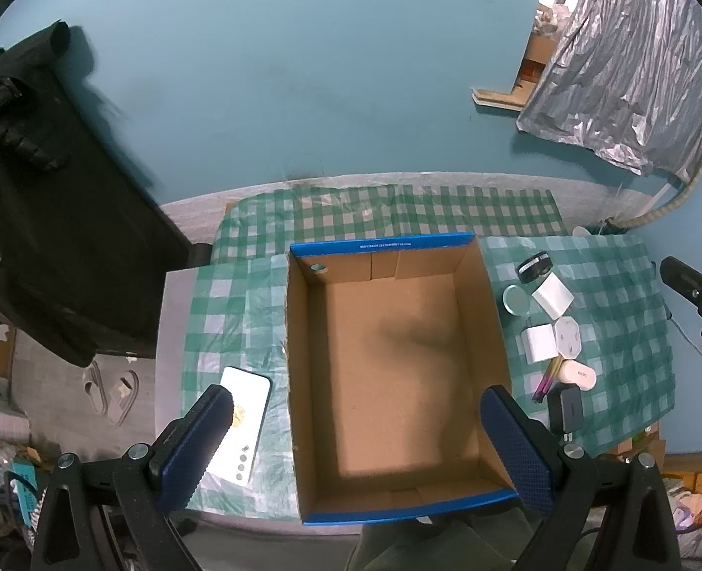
Distance from camera to the white phone at pixel (243, 420): does it exceed 0.9 metres?
1: No
2: Yes
1
Distance from camera to the spot at pixel (443, 86): does it exceed 1.2 metres?
1: No
2: Yes
1
Distance from camera to the spot at pixel (267, 285): does it exceed 0.19 metres?
1: Yes
2: No
1
Distance from camera to the spot at pixel (230, 356): does it exceed 1 metre?
1: No
2: Yes
1
Distance from camera to the spot at pixel (224, 420): does it exceed 0.06 metres?
1: Yes
2: No
1
Distance from camera to the spot at pixel (582, 423): does it exceed 0.2 metres?
1: Yes
2: No
1
Would the spot at pixel (147, 374) be more than 0.7 metres from the camera in this shot?
1: No
2: Yes
2
